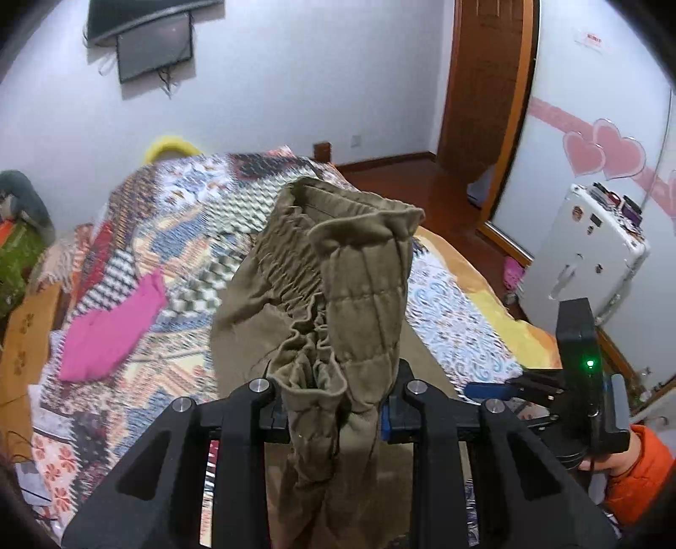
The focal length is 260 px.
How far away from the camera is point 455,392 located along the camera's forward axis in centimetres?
23.6

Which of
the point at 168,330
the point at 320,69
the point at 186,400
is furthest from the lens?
the point at 320,69

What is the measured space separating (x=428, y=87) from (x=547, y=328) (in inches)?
78.12

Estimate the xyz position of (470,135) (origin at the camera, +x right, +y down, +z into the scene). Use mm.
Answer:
(1046, -1094, 1686)

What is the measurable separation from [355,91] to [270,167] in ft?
4.283

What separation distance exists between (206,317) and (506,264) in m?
1.361

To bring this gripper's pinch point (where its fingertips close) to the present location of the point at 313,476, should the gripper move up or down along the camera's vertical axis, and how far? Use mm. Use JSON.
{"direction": "down", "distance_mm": 49}

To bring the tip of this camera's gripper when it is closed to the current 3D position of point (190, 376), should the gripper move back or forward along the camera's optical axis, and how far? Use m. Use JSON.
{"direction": "forward", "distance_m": 0.104}

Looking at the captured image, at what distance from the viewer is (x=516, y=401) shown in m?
0.219

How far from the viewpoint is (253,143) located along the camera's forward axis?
1.365m

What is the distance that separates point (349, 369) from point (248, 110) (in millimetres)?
1556

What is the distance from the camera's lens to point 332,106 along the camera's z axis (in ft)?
4.775

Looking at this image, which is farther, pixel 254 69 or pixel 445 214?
pixel 445 214

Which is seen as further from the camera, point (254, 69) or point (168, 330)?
point (254, 69)

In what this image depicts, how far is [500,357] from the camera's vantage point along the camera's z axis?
26.8cm

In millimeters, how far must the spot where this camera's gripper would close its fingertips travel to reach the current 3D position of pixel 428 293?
254

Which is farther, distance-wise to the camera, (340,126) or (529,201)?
(340,126)

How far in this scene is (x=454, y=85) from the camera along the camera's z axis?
5.130 feet

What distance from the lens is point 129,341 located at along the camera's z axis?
10.33 inches

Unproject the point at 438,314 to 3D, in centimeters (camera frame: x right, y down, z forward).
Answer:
(13.1, 5.6, 32.4)

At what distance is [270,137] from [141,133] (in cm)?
78.3

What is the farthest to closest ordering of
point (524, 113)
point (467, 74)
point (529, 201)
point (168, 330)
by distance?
point (467, 74)
point (529, 201)
point (524, 113)
point (168, 330)

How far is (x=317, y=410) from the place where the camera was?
77 millimetres

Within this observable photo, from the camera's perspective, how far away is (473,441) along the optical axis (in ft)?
0.208

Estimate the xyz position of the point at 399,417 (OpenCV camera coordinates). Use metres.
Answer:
(0.019, 0.046, 0.072)

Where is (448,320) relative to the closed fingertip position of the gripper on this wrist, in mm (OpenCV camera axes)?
(142, 28, 184)

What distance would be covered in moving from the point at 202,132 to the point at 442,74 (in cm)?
191.9
